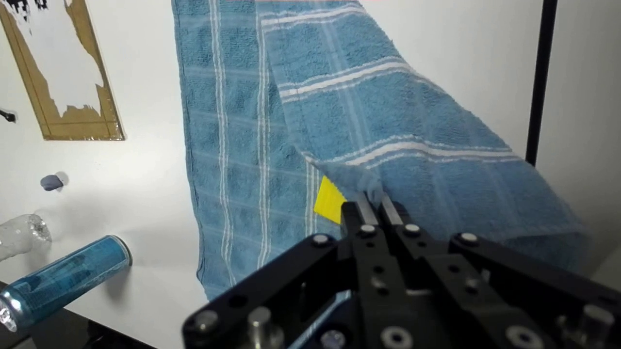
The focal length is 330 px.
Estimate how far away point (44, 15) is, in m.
0.455
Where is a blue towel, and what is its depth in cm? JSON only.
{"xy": [218, 121], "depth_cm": 37.9}
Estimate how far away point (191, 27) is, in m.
0.352
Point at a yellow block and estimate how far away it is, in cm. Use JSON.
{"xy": [328, 200], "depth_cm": 28.5}
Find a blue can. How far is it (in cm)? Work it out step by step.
Location: (68, 281)
Edges: (50, 263), (73, 300)
Span in pixels = sqrt((73 - 50)**2 + (300 - 263)**2) = 44 px
True span ~ 6.5 cm
Depth = focal length * true span / span in pixels = 330 * 6.5 / 44 = 48.8 cm
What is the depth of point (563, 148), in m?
0.239
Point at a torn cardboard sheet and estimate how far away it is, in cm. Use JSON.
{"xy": [82, 127], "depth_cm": 50.1}
